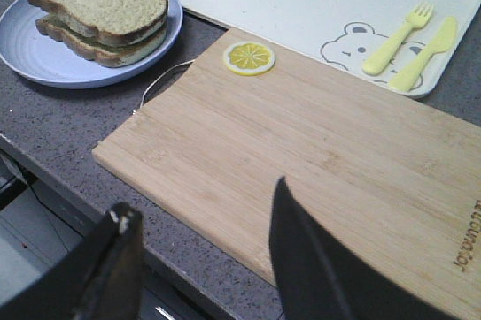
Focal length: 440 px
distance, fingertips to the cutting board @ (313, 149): 12.0 in
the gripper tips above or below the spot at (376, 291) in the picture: above
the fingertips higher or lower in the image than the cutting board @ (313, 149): lower
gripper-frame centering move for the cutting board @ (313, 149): right: 4.1 in / down: 4.1 in
